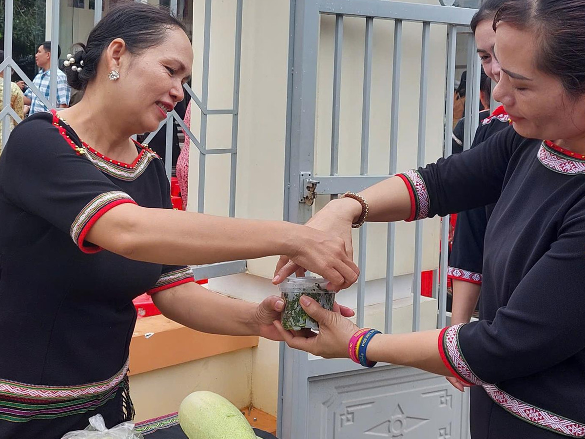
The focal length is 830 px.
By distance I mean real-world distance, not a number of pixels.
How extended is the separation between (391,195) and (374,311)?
1.60 meters

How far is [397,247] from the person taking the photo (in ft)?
12.2

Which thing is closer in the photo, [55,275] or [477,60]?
[55,275]

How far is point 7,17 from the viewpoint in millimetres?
2713

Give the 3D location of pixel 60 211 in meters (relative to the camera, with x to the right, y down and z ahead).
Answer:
(-0.48, -0.02, 1.71)

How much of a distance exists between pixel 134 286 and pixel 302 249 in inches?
16.3

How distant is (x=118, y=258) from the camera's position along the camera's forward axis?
1.91 metres

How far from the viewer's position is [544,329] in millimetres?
1484

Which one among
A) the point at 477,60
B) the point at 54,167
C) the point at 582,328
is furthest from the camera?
the point at 477,60

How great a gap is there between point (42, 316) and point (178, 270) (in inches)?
16.8

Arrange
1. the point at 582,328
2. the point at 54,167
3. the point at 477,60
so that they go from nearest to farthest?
the point at 582,328 → the point at 54,167 → the point at 477,60

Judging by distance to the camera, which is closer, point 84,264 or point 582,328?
point 582,328

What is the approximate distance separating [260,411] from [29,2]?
14.5m

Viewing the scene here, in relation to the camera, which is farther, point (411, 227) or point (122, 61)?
point (411, 227)

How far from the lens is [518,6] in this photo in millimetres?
1561

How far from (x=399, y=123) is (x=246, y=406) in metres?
1.42

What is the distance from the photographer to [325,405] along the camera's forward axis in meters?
3.31

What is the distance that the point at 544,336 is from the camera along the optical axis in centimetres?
149

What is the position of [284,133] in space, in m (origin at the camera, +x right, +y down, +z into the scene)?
(-0.03, -0.33, 3.25)

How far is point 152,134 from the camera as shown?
124 inches

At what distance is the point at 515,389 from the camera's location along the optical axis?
1.65 m

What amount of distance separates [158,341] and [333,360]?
0.69 metres

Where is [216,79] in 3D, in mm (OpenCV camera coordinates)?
(-318, -587, 3522)
